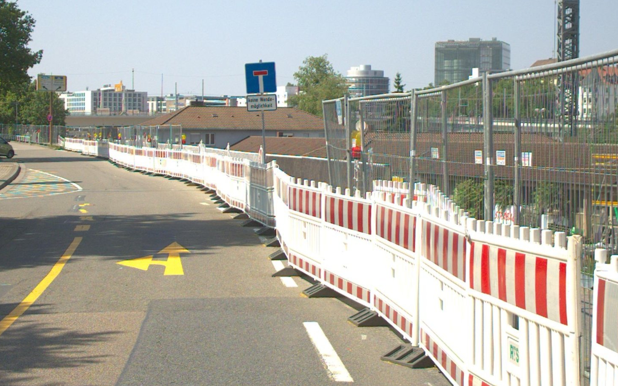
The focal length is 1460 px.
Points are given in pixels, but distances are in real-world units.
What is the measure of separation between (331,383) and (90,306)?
5011 mm

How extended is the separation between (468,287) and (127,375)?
255 centimetres

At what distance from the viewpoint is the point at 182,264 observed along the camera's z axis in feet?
60.4

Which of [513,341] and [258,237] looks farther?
[258,237]

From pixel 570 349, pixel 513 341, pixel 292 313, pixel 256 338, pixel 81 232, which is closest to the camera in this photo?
pixel 570 349

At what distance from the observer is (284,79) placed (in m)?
28.4

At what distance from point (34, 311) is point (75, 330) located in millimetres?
1684

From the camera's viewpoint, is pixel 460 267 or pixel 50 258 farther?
pixel 50 258

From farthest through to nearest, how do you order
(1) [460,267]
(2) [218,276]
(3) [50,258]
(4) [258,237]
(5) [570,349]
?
(4) [258,237]
(3) [50,258]
(2) [218,276]
(1) [460,267]
(5) [570,349]

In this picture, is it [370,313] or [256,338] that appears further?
[370,313]

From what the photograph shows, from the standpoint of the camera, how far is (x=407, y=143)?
14311mm

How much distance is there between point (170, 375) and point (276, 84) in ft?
62.3

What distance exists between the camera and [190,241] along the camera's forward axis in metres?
22.0

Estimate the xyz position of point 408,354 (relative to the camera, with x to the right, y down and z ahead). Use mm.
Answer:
(698, 1121, 10248)

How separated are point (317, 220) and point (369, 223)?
7.88ft

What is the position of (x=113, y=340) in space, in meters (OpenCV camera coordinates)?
(-1.53, 1.15, 11.40)

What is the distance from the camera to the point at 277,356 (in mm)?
10674

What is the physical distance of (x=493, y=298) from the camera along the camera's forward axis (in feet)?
24.6

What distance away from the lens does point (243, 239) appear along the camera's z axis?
22.2m

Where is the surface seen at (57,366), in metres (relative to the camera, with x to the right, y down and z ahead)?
(-1.73, 1.19, 10.01)

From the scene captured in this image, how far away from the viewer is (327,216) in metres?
14.8

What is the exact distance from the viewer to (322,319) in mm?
12801

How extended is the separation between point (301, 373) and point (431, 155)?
367 cm
